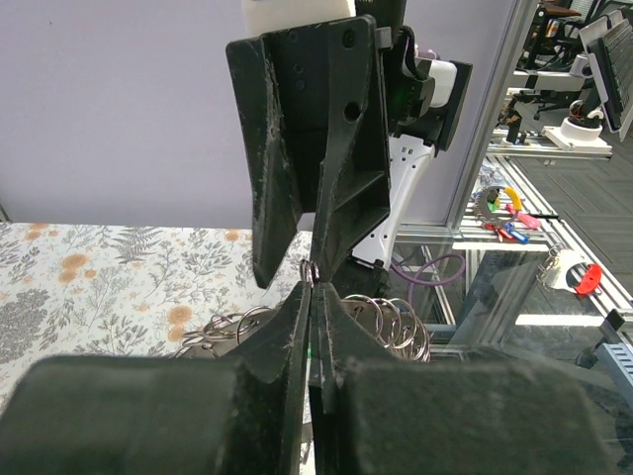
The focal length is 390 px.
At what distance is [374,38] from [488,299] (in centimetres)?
65.1

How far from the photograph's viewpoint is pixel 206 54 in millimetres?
671

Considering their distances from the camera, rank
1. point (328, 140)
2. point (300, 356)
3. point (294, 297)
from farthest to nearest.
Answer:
1. point (328, 140)
2. point (294, 297)
3. point (300, 356)

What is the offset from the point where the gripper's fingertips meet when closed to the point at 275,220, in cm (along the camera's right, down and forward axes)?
(-1.7, -2.9, 3.6)

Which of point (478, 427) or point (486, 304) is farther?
point (486, 304)

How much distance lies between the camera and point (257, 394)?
40mm

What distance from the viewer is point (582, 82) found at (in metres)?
0.804

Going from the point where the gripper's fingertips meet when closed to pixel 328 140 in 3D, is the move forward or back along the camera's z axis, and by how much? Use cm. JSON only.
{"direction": "forward", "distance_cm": 2.8}

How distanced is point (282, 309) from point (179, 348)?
54.7 centimetres

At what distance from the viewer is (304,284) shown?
139mm

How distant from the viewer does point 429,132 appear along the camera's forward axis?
1.704 feet

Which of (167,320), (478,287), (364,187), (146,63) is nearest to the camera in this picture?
(364,187)

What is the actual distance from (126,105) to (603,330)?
966 millimetres

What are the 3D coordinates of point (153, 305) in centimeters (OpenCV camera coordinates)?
(-28.4, 10.7, 65.9)

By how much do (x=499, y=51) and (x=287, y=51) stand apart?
626 mm

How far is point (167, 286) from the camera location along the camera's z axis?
2.285 feet

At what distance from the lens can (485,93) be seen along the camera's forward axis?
0.714 m

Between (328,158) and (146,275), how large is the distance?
0.638m

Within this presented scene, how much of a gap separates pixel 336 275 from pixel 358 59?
390mm

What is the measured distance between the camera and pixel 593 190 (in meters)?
2.896

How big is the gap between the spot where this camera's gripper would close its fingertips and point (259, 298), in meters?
0.553

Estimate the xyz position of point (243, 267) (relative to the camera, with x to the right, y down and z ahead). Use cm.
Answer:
(-14.6, 4.8, 74.6)

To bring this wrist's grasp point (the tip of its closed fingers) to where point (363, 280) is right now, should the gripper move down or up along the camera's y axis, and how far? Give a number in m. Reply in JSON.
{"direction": "down", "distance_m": 0.033}

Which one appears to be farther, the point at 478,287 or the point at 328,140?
the point at 478,287

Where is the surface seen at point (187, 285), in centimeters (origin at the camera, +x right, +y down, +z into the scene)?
(-24.0, 7.8, 70.2)

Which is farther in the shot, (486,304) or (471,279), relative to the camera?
(471,279)

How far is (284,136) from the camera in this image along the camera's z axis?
0.667ft
